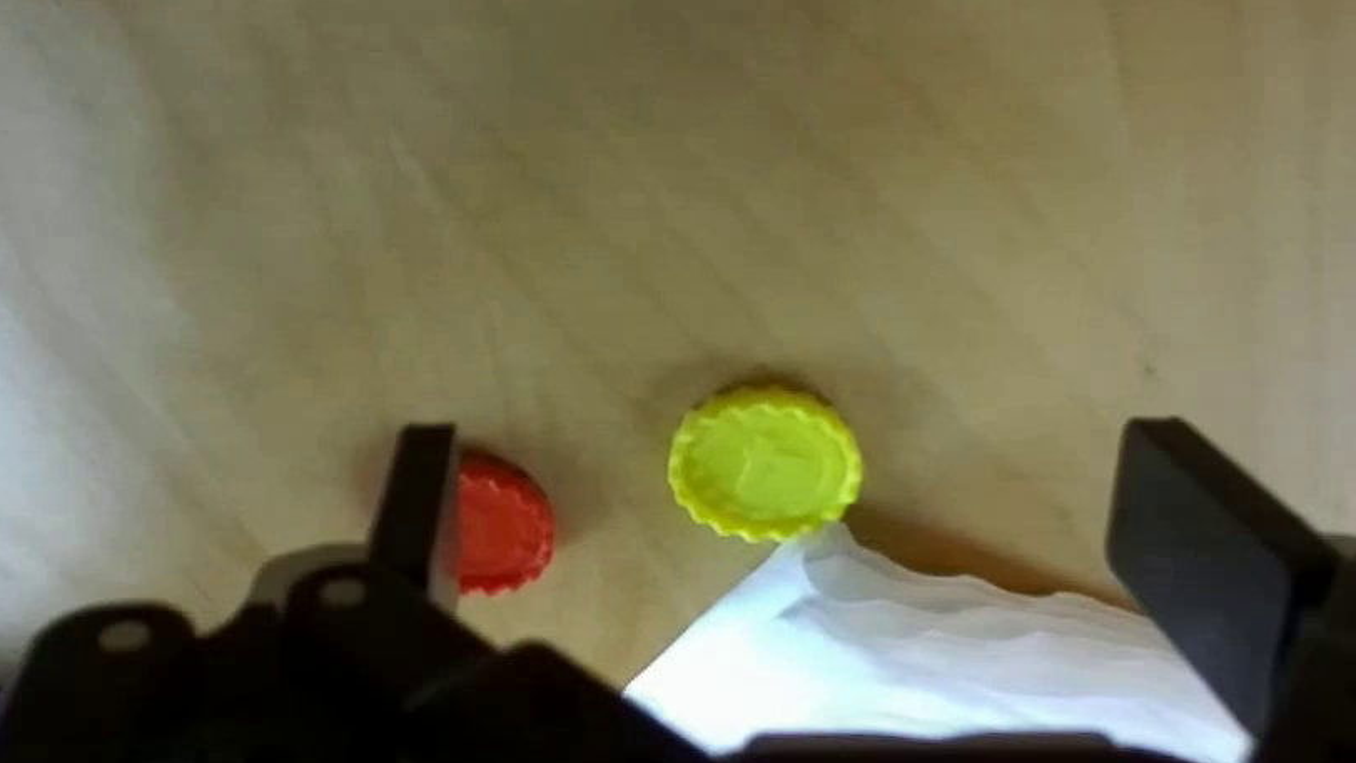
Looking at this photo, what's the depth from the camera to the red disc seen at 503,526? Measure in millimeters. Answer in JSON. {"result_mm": 224}
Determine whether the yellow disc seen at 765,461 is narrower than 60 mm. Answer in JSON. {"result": true}
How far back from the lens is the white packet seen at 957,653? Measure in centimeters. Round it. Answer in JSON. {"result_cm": 21}
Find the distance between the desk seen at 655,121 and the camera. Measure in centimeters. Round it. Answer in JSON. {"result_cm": 18}
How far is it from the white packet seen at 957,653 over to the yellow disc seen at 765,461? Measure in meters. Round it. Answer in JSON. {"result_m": 0.05}
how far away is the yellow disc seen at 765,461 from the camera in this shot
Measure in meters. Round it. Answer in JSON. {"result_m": 0.21}
